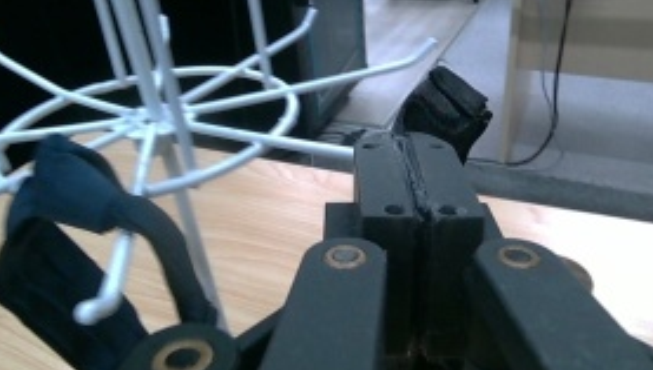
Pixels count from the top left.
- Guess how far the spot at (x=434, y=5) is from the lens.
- about 295 centimetres
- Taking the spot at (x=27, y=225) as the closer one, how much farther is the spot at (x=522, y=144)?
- about 155 centimetres
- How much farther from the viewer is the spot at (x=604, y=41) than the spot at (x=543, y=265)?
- about 119 centimetres
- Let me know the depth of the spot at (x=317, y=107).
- about 180 centimetres
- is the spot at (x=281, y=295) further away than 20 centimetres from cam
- yes
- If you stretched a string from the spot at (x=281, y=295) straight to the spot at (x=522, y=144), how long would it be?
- about 148 centimetres
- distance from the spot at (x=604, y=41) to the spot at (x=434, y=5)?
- about 183 centimetres
